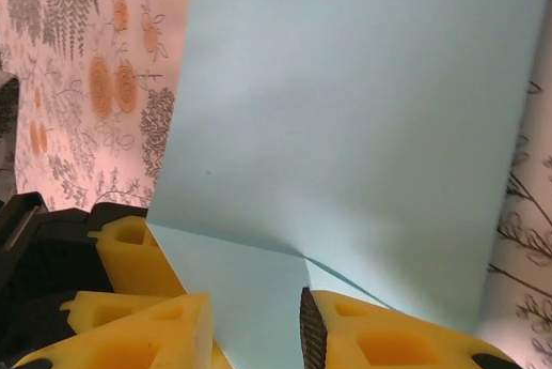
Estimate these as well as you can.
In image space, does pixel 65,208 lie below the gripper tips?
No.

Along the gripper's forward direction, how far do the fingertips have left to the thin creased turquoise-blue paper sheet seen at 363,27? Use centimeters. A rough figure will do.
4 cm.

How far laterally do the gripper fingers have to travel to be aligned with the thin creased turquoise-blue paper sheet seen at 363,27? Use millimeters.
Around 27 mm right.

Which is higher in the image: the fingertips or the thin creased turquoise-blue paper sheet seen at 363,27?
In the image, the thin creased turquoise-blue paper sheet seen at 363,27 appears higher than the fingertips.

